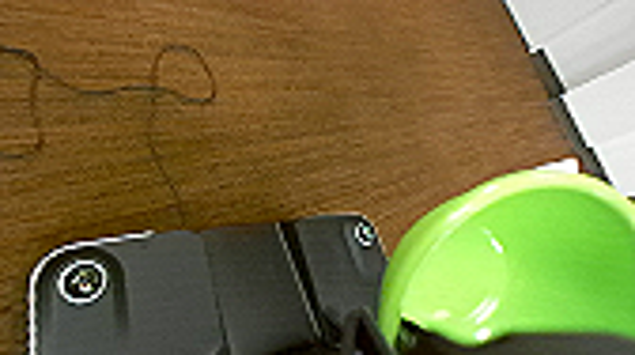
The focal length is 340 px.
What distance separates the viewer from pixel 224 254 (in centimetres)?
65.8

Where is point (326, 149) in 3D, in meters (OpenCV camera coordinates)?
(0.027, -0.082, 0.992)

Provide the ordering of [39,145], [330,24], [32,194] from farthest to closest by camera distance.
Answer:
1. [330,24]
2. [39,145]
3. [32,194]

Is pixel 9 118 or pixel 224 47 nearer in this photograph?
pixel 9 118

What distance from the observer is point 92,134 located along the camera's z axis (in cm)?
81.4

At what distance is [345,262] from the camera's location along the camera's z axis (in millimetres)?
741

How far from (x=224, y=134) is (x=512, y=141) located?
139.1cm

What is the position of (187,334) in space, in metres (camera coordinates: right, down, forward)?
(-0.192, 0.231, 0.504)

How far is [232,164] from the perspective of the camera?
0.855 metres

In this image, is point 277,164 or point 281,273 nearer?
point 281,273

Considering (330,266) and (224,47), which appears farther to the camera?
(224,47)

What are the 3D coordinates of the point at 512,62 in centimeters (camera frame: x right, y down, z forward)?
(110.5, -65.6, 194.6)

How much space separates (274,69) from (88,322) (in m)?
0.773

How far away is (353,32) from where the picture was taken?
121.5 cm

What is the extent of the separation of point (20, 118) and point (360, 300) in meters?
0.846

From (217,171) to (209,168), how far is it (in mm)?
22

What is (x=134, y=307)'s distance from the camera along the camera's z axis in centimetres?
48.6

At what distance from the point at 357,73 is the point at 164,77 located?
0.593 metres

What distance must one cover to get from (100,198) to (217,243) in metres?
0.276

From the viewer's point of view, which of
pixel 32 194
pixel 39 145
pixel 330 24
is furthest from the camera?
pixel 330 24

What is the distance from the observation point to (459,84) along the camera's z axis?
1526 millimetres

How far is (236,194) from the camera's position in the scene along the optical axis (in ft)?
2.670

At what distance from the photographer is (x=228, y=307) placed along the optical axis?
59.0cm
